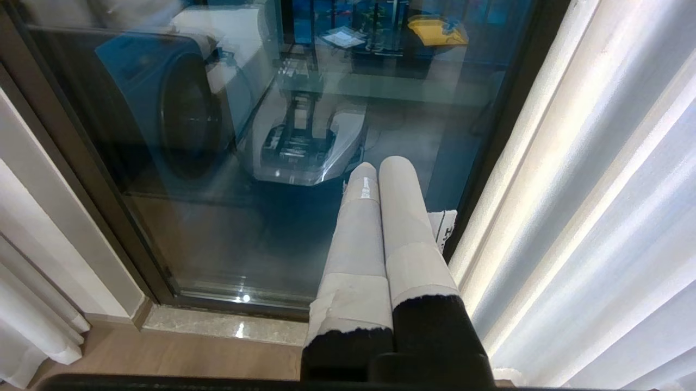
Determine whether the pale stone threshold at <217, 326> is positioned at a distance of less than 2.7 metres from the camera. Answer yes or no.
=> Yes.
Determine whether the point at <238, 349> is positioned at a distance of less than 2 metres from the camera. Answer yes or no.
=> Yes.
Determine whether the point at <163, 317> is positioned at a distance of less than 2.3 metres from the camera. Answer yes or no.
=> Yes.
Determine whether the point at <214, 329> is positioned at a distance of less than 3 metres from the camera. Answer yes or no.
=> Yes.
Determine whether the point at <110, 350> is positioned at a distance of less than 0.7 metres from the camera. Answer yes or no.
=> No.
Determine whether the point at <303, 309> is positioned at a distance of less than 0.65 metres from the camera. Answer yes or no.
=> No.
